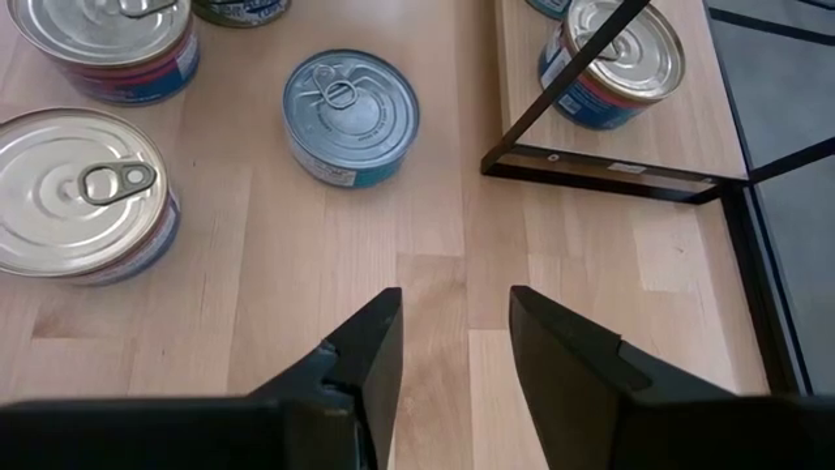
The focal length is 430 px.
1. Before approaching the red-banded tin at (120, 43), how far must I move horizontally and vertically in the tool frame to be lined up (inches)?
6.7 in left, then 2.8 in up
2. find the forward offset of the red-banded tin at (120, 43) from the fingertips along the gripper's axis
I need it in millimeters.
155 mm
